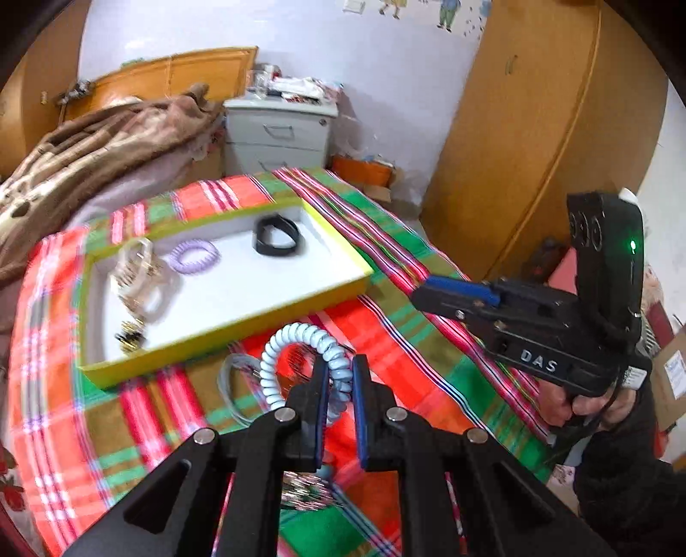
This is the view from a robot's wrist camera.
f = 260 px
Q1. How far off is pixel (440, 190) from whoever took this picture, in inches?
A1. 48.2in.

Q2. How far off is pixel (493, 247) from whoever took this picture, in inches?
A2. 31.5in.

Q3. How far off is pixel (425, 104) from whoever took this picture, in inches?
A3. 41.4in.

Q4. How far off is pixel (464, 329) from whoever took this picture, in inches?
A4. 10.7in.

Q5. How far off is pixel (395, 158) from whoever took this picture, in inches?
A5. 50.2in.

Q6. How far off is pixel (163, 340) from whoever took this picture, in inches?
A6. 7.4in.

